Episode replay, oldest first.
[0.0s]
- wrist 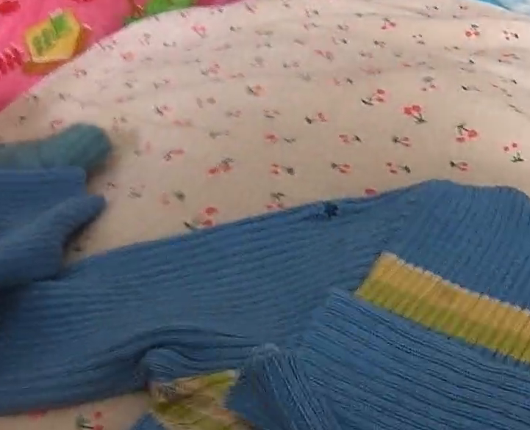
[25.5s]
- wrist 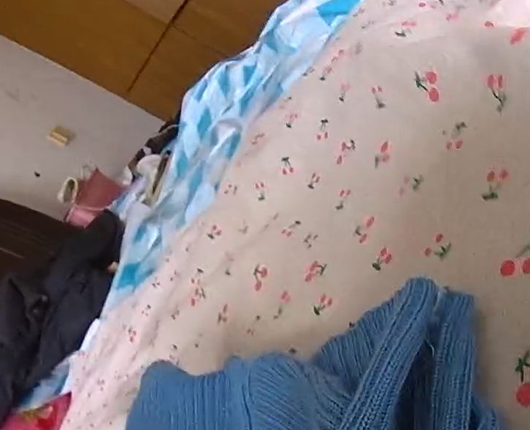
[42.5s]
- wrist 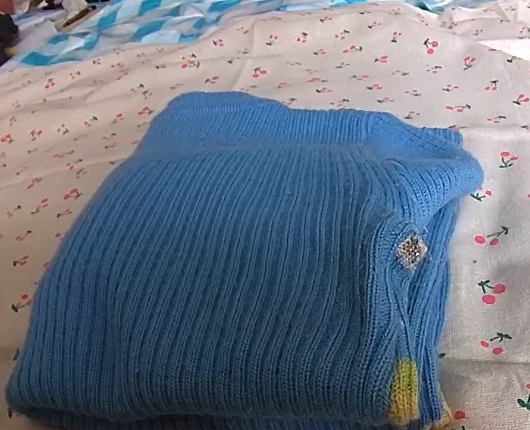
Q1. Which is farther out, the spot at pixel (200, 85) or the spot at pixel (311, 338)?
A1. For the spot at pixel (200, 85) versus the spot at pixel (311, 338), the deeper object is the spot at pixel (200, 85).

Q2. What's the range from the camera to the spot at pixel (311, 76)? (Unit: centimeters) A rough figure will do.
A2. The picture puts the spot at pixel (311, 76) at a depth of 48 centimeters.

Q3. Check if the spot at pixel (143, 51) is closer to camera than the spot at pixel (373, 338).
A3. no

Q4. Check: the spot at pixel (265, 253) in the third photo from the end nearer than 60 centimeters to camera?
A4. yes

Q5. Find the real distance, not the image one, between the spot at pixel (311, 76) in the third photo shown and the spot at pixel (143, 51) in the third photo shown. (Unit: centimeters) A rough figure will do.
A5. Measured in 3D, the distance from the spot at pixel (311, 76) in the third photo shown to the spot at pixel (143, 51) in the third photo shown is 33 centimeters.

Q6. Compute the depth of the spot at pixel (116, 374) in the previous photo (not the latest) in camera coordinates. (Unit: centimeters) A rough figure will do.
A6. The depth of the spot at pixel (116, 374) in the previous photo (not the latest) is 59 centimeters.

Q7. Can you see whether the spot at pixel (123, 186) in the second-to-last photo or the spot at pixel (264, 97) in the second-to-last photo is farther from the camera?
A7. Between the spot at pixel (123, 186) in the second-to-last photo and the spot at pixel (264, 97) in the second-to-last photo, the greater distance from the camera belongs to the spot at pixel (123, 186) in the second-to-last photo.

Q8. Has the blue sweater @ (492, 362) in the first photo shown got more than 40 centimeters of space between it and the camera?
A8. no

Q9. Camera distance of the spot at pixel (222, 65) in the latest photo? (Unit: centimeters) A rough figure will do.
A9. The spot at pixel (222, 65) in the latest photo has a depth from the camera of 53 centimeters.

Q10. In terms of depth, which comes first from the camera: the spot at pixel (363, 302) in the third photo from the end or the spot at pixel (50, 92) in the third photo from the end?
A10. Of the spot at pixel (363, 302) in the third photo from the end and the spot at pixel (50, 92) in the third photo from the end, the shallower in depth is the spot at pixel (363, 302) in the third photo from the end.

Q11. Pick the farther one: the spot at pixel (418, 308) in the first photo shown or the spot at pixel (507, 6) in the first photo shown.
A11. For the spot at pixel (418, 308) in the first photo shown versus the spot at pixel (507, 6) in the first photo shown, the deeper object is the spot at pixel (507, 6) in the first photo shown.

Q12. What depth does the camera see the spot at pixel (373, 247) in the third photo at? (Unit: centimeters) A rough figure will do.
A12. Judging by eye, the spot at pixel (373, 247) in the third photo is 16 centimeters from the camera.

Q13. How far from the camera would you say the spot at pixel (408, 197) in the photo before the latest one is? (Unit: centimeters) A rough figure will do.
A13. The z-distance from the camera to the spot at pixel (408, 197) in the photo before the latest one is 23 centimeters.

